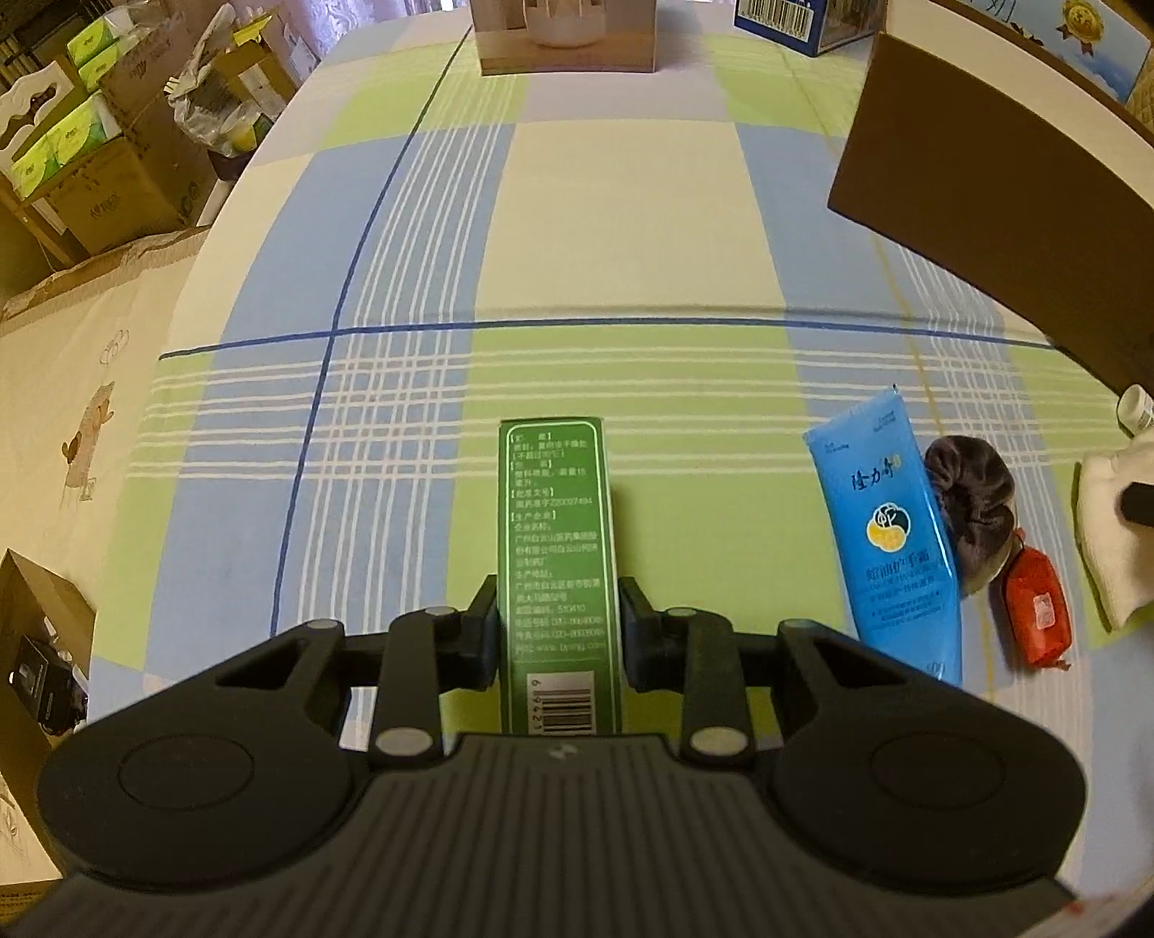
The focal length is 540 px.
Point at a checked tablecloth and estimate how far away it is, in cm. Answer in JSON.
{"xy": [635, 239], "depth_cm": 25.5}
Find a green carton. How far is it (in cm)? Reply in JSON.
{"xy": [556, 556], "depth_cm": 12.8}
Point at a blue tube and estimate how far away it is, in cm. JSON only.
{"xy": [884, 535], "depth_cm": 17.1}
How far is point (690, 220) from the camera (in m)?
0.259
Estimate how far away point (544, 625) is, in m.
0.122
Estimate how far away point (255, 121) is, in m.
0.684
